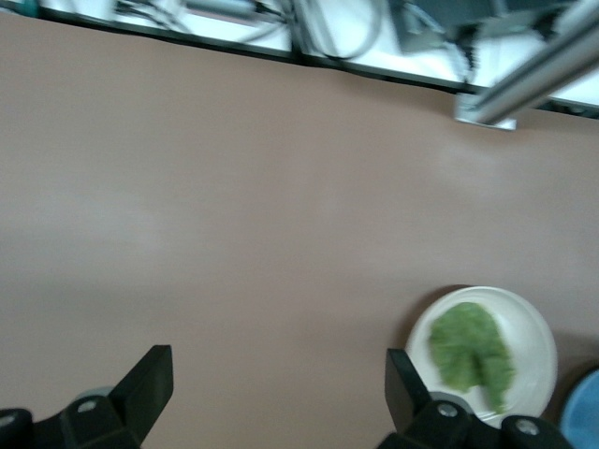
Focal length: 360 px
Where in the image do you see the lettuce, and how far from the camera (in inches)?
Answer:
(468,351), 18.2 in
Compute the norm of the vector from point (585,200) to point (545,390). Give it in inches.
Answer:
10.5 in
